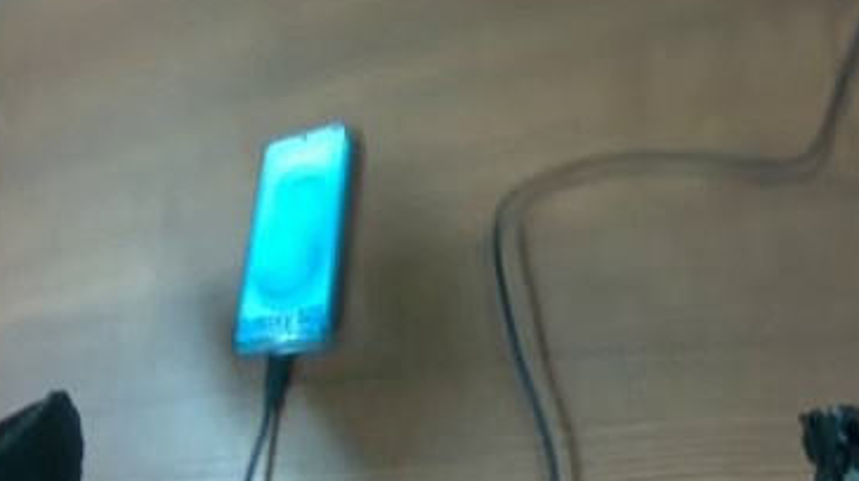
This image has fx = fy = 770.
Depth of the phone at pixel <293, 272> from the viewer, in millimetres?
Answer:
~463 millimetres
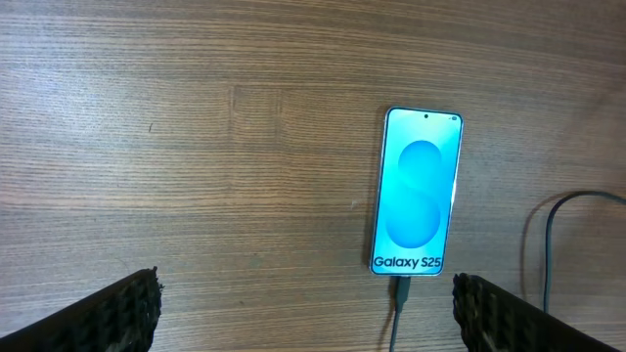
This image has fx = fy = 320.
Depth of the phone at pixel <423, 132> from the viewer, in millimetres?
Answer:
~266 millimetres
